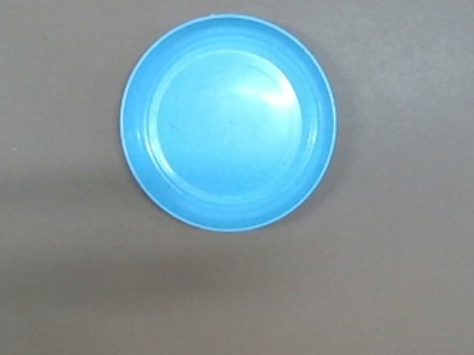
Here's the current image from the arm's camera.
Measured from the camera, the blue plate @ 226,113 is 55.1 cm away.
Measured across, the blue plate @ 226,113 comes to 19.6 cm.
